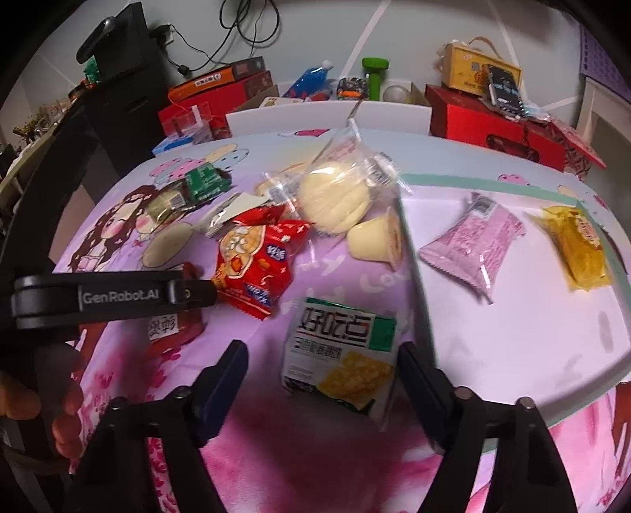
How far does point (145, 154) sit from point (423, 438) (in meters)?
0.837

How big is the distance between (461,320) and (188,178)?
0.345 meters

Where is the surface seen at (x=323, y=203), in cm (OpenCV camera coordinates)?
(0.2, -5.6, 17.5)

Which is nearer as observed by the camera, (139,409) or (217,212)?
(139,409)

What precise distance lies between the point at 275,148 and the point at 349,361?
0.329 metres

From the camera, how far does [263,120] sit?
403 millimetres

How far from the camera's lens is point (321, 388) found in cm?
10.7

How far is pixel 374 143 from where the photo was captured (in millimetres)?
310

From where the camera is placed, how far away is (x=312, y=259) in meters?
0.196

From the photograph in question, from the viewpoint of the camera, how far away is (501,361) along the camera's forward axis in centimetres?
12.6

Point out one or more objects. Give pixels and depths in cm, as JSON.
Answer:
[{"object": "bagged bun", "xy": [335, 197], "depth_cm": 17.3}, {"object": "smooth white tray", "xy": [512, 336], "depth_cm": 13.4}, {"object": "flat green-and-white cracker packet", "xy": [343, 351], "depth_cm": 11.1}]

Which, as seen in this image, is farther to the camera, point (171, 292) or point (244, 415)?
point (244, 415)

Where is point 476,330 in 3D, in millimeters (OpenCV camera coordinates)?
(111, 37, 143)

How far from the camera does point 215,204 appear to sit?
0.260 m

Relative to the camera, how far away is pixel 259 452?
0.115 metres

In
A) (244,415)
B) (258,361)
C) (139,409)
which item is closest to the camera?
(139,409)

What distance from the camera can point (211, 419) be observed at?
2.66 inches

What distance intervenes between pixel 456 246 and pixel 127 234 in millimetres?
385
